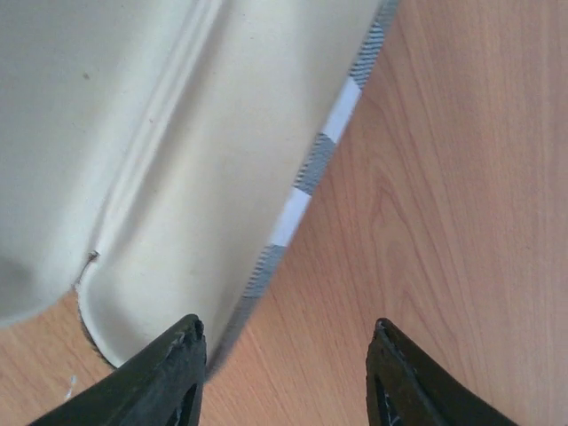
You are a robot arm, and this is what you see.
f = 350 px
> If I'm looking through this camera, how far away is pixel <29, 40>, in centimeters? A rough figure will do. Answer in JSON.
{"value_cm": 10}
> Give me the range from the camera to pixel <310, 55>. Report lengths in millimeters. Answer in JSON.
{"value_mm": 135}
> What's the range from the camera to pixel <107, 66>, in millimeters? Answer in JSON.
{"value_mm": 115}
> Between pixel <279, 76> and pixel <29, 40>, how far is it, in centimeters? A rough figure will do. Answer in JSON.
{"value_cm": 8}
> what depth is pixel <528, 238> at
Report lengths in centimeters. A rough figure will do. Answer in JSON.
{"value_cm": 25}
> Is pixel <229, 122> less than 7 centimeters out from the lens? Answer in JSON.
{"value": false}
